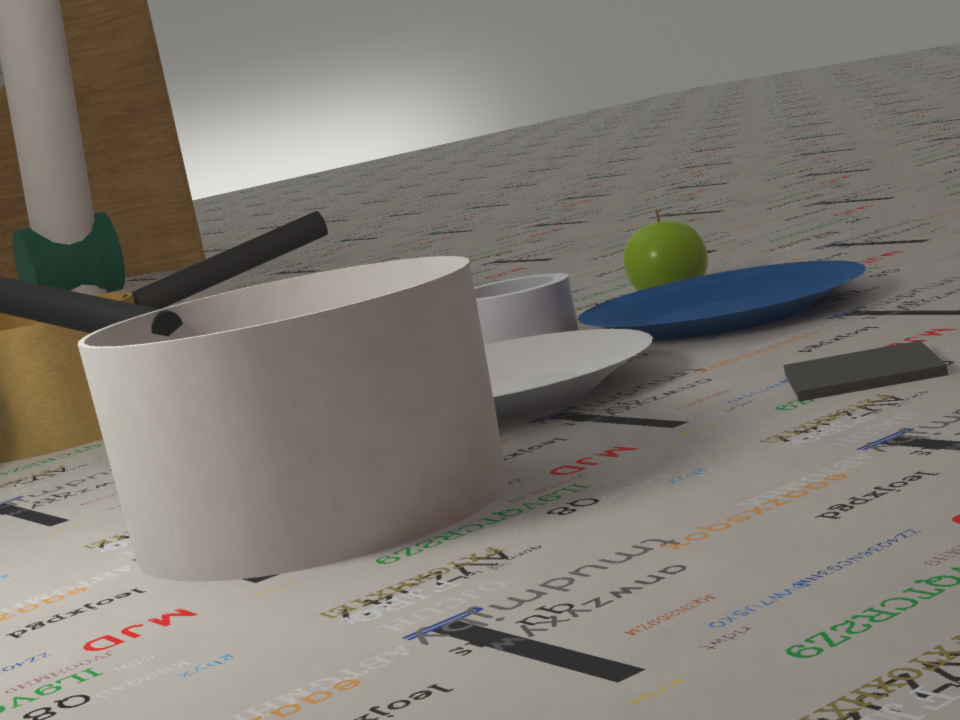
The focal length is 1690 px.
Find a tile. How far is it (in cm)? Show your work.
Location: (864, 370)
Endpoints: (790, 383), (938, 357)
Span in the image = √((938 − 790)² + (383 − 357)²) = 150 px
True span ≈ 8.1 cm
Distance from the camera = focal length × true span / span in the image = 1690 × 8.1 / 150 = 91.3 cm
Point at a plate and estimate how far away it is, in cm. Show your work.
Location: (723, 299)
Endpoints: (593, 325), (854, 278)
Span in the image = √((854 − 593)² + (325 − 278)²) = 265 px
True span ≈ 18.5 cm
Distance from the camera = focal length × true span / span in the image = 1690 × 18.5 / 265 = 118.0 cm
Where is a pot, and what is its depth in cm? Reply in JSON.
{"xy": [289, 414], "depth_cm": 76.3}
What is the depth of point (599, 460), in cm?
87.2
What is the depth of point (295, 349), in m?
0.759
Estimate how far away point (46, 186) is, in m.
1.473
